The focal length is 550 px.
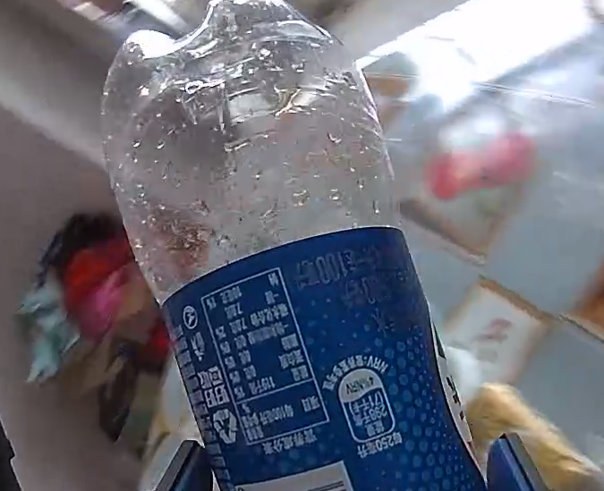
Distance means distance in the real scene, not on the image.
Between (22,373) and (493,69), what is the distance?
1.588m

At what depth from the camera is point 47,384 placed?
1548mm

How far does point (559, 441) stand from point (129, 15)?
79.26 inches

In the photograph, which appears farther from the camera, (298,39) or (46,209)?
(46,209)

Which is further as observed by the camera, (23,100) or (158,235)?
(23,100)

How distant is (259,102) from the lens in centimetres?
12.4

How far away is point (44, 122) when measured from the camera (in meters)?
1.323

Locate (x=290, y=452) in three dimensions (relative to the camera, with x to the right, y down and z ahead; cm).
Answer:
(-0.3, 3.9, 10.0)

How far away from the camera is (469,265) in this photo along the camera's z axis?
344 millimetres

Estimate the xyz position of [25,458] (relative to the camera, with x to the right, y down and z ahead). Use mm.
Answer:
(-865, 621, 1455)

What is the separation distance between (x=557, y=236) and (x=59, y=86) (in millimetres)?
1438

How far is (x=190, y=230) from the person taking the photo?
0.388 feet

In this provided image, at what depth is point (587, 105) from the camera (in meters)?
0.329

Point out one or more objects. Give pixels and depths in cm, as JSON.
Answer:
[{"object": "empty Pepsi bottle", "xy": [317, 386], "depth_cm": 10.2}]

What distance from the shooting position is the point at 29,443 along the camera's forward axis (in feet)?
4.861

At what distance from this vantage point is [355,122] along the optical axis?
12.8 cm

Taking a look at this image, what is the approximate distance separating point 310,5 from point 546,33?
7.562 feet

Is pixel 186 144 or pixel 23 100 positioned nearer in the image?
pixel 186 144
